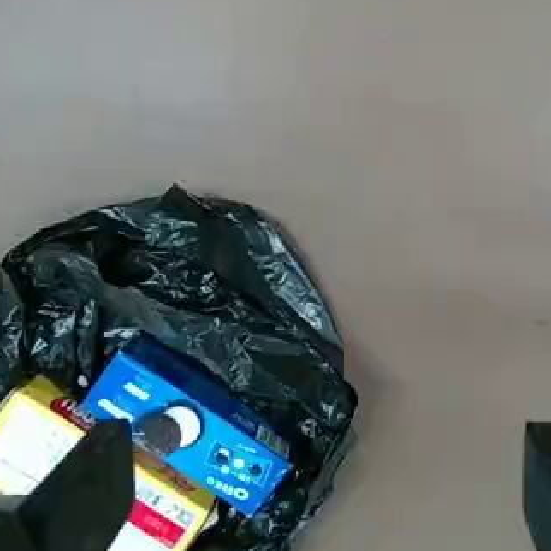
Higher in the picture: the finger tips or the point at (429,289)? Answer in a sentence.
In the picture, the point at (429,289) appears higher than the finger tips.
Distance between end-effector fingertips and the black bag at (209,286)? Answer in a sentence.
Measured at the fingertips, my distance to the black bag at (209,286) is 37 cm.
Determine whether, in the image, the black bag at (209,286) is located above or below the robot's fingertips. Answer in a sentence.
In the image, the black bag at (209,286) is above the robot's fingertips.
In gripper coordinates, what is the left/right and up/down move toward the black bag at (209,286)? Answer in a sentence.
The in-plane displacement from the gripper axis to the black bag at (209,286) amounts to 12 cm to the left and 5 cm down.
